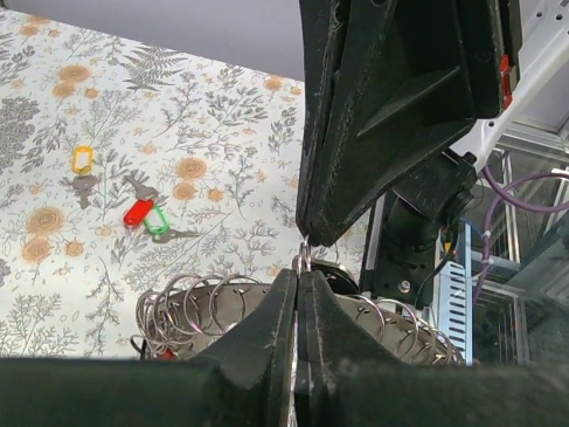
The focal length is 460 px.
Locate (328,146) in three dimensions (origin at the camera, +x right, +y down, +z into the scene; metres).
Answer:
(0.014, -0.021, 0.146)

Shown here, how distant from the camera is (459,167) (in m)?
0.441

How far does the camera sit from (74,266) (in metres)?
0.499

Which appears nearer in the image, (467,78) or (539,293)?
(467,78)

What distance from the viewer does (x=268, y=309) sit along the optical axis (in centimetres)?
10.5

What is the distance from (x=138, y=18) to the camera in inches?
31.24

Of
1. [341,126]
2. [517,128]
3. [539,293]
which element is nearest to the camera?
[341,126]

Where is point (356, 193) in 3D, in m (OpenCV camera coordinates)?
(0.025, -0.007, 0.154)

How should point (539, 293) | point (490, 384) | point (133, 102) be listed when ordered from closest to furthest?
point (490, 384) → point (539, 293) → point (133, 102)

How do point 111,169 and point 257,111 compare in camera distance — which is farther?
point 257,111

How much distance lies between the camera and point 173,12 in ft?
2.526

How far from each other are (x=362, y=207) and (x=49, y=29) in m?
0.797

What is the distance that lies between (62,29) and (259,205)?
0.487m

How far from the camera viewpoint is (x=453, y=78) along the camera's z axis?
159mm

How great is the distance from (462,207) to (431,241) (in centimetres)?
9.8

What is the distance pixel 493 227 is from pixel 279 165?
302mm

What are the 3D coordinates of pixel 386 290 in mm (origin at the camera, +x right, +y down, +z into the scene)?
(116, 88, 510)

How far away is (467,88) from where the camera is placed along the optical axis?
6.34 inches

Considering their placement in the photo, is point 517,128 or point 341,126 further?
point 517,128

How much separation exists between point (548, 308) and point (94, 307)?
0.516 metres

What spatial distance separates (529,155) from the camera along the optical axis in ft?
2.348

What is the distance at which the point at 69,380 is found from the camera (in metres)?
0.033
